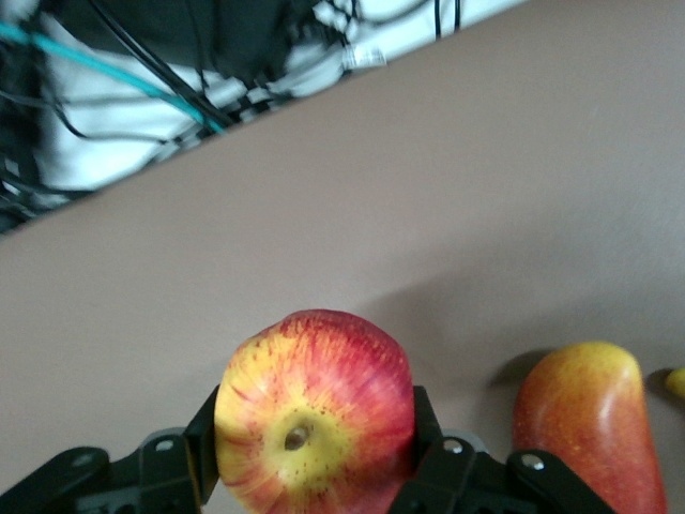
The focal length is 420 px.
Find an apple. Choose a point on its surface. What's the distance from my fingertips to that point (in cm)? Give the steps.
Where the fingertips would meet: at (319, 418), depth ≈ 16.4 cm
Apple: at (315, 407), depth ≈ 12.0 cm
Forward = object depth − fingertip depth = 12.0 − 16.4 = -4.4 cm
Right of the fingertips ≈ 0.1 cm
Down from the fingertips ≈ -2.0 cm
Total distance = √(forward² + right² + down²) = √((-4.4)² + 0.1² + (-2.0)²) = 4.8 cm
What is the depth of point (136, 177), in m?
0.32
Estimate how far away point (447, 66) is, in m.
0.28
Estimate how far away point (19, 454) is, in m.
0.31
